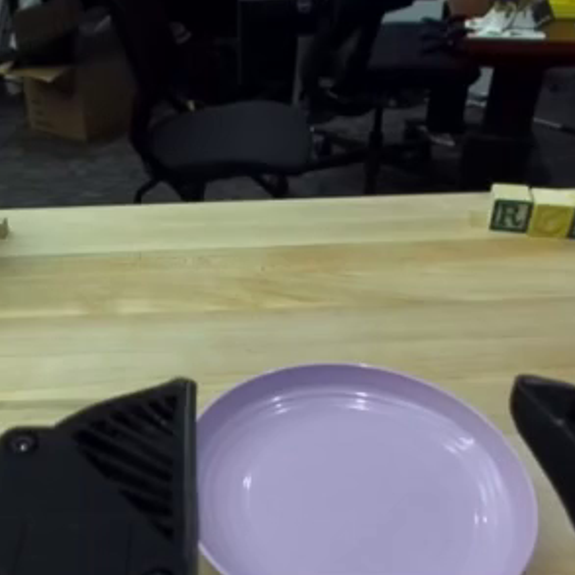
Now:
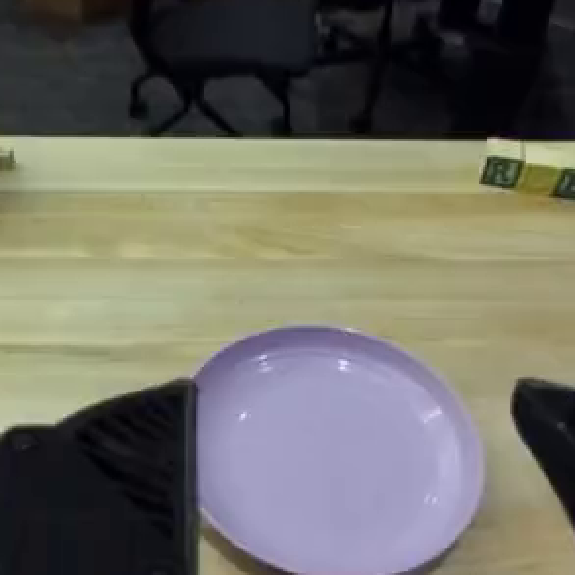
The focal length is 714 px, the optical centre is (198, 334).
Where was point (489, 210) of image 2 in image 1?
[503, 253]
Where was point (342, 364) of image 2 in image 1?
[363, 403]
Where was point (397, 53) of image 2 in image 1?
[390, 154]
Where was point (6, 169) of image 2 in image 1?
[0, 238]
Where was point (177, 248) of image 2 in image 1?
[177, 301]
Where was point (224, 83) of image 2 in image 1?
[224, 185]
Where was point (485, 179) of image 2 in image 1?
[495, 224]
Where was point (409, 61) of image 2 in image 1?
[402, 161]
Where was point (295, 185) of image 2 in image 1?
[297, 239]
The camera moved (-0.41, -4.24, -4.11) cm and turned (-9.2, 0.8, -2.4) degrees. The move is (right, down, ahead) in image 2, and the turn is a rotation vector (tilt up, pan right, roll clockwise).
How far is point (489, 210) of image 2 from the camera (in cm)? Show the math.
Same point in image 1: (503, 253)
Lens distortion: small
With the camera's turn undone = (503, 253) rotated by (9.2, -0.8, 2.4) degrees = (506, 148)
Disparity in y = 148 - 210 = -62 px
Pixels from centre = 148 - 334 = -186 px
Depth = (focal length * move down - pixels from centre * move ahead) / disparity = (714 * (-4.24) - (-186) * (-4.11)) / (-62) = (-3027.36 - 764.46) / (-62) = -3791.82 / (-62) = 61.2 cm
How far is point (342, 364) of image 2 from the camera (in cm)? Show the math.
Same point in image 1: (363, 403)
Lens distortion: small
With the camera's turn undone = (363, 403) rotated by (9.2, -0.8, 2.4) degrees = (351, 295)
Disparity in y = 295 - 364 = -69 px
Pixels from centre = 295 - 334 = -39 px
Depth = (focal length * move down - pixels from centre * move ahead) / disparity = (714 * (-4.24) - (-39) * (-4.11)) / (-69) = (-3027.36 - 160.29) / (-69) = -3187.65 / (-69) = 46.2 cm
